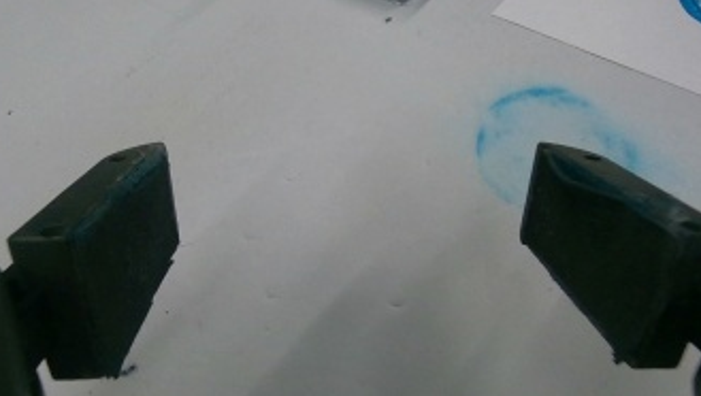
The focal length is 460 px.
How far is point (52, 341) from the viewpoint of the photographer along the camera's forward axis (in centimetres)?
6.9

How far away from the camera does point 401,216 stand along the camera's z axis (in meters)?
0.142

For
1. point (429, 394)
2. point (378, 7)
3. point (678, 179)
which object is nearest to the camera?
point (429, 394)

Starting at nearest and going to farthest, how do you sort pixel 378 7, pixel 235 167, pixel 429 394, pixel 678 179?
pixel 429 394
pixel 678 179
pixel 235 167
pixel 378 7

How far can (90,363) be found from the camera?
71mm

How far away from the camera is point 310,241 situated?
0.465ft

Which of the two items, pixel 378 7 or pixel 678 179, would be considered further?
pixel 378 7

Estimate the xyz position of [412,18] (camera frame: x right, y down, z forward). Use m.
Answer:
(0.024, -0.072, 0.186)

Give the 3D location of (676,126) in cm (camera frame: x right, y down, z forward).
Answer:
(9.9, -2.2, 14.5)

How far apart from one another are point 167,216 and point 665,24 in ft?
0.576

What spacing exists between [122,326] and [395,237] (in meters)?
0.081

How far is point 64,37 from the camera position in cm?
21.5

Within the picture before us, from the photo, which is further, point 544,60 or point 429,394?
point 544,60

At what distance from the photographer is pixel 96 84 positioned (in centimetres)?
19.4

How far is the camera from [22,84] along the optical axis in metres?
0.202

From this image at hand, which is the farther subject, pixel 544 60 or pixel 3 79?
pixel 3 79

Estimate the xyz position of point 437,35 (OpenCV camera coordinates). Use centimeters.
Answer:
(3.3, -6.2, 17.9)

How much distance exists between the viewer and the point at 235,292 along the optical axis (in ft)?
0.447

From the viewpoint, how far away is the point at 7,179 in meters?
0.173

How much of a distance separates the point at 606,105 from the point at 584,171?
8.1cm

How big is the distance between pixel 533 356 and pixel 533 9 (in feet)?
0.424

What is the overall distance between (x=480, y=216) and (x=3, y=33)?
9.80 inches
